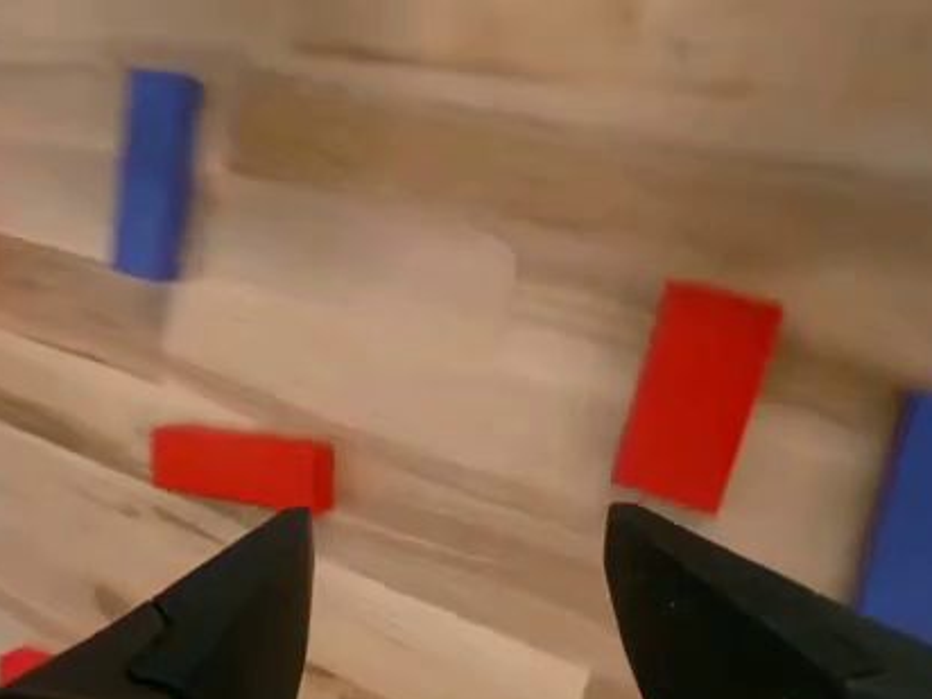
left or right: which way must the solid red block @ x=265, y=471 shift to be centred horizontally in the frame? right
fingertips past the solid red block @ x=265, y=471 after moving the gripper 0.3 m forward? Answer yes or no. Yes
